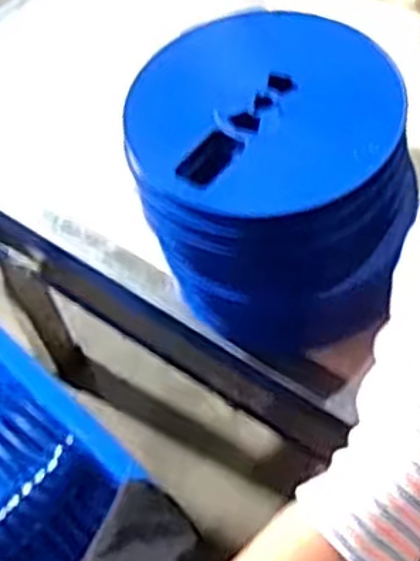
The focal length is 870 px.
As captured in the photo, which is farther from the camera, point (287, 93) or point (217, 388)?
point (217, 388)

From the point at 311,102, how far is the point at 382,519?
0.861 ft

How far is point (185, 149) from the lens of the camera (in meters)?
0.519

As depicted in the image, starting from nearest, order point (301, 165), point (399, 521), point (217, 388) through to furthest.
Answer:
point (399, 521), point (301, 165), point (217, 388)

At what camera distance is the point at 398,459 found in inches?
14.50

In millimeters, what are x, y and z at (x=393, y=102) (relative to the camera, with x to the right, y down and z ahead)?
(112, -108, 516)

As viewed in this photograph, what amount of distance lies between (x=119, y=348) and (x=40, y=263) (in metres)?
0.287

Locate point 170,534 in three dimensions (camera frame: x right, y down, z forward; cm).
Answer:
(-2.4, 16.5, 60.0)

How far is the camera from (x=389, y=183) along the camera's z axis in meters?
0.512

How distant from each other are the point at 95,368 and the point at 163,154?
2.108 ft

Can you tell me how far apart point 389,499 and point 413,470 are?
0.015 metres

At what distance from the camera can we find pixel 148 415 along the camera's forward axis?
1.136m

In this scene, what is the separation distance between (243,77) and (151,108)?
6.2 centimetres

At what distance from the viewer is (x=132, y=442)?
3.534 ft

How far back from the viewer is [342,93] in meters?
0.526

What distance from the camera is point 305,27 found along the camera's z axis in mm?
559

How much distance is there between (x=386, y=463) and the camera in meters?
0.371

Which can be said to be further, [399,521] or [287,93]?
[287,93]

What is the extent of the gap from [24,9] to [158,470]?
0.520 metres

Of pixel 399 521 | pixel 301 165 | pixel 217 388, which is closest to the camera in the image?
pixel 399 521

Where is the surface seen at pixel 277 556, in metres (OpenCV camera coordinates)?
(0.028, 0.111, 0.369)

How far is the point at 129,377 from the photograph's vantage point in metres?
1.123
